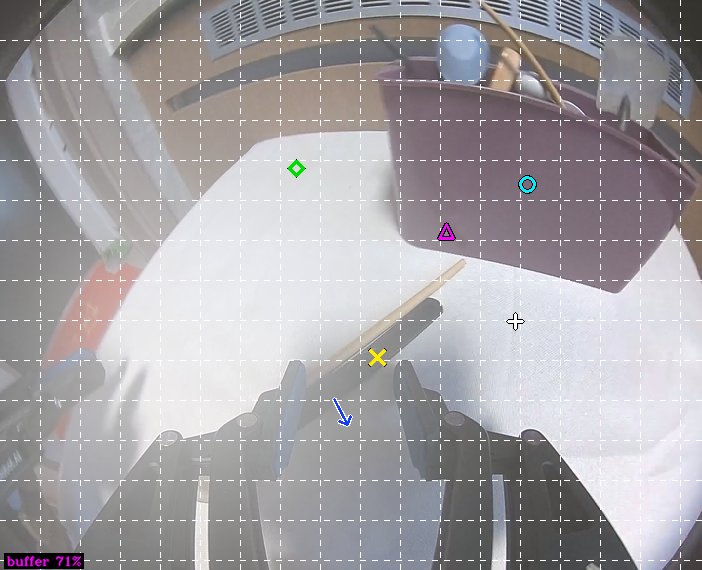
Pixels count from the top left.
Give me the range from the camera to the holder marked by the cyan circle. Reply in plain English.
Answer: The depth is 0.100 meters.
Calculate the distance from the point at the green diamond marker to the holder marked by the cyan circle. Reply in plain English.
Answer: It's about 0.217 meters.
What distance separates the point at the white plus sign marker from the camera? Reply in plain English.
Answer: 0.126 meters, roughly.
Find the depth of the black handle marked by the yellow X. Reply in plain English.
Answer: Depth: 0.126 meters.
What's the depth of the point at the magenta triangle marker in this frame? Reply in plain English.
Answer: Approximately 0.146 meters.
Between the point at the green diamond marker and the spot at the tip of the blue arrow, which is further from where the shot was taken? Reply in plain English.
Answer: The point at the green diamond marker is further away.
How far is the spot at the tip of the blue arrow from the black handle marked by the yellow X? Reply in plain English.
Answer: Around 0.035 meters, point to point.
